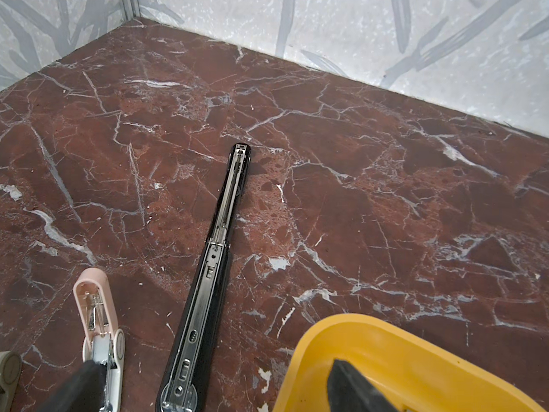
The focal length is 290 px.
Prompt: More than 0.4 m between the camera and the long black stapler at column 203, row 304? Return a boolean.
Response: false

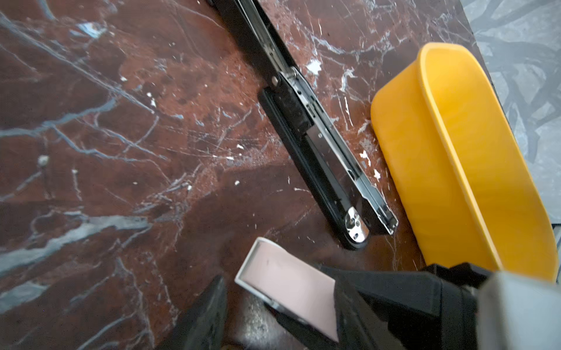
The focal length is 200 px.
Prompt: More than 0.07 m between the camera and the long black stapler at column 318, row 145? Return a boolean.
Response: true

